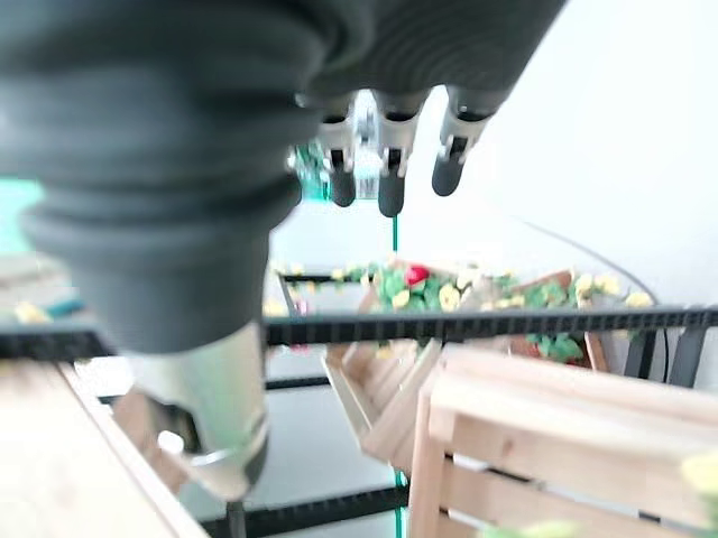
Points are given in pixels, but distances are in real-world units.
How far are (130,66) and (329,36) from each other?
31mm

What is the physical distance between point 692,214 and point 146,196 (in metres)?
0.970

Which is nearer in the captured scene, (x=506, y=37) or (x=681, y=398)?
(x=506, y=37)

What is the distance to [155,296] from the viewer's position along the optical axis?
2.47 inches

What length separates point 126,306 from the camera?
6.5 cm

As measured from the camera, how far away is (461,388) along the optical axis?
32.6 cm

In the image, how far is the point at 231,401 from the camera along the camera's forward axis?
3.34 inches

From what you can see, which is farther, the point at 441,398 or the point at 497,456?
the point at 497,456

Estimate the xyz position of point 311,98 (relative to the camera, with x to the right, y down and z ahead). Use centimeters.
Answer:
(-0.8, -5.1, 9.6)

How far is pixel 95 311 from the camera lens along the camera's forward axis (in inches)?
2.64

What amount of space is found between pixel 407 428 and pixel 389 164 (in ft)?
1.687

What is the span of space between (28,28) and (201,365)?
60mm

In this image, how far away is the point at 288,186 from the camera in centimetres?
6.6

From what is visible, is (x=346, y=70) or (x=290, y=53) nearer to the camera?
(x=290, y=53)

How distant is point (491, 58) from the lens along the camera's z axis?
0.264ft

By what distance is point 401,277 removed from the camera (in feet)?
2.991

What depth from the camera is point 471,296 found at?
0.651 metres

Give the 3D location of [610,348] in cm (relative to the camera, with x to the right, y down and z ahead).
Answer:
(63.1, 14.5, 83.1)

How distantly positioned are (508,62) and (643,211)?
949 millimetres

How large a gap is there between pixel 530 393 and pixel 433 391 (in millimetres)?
88

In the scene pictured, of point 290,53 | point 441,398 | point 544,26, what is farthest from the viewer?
point 441,398

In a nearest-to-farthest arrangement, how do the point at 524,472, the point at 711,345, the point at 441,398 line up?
1. the point at 441,398
2. the point at 524,472
3. the point at 711,345

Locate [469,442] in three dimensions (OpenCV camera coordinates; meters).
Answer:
(0.155, 0.189, 0.429)
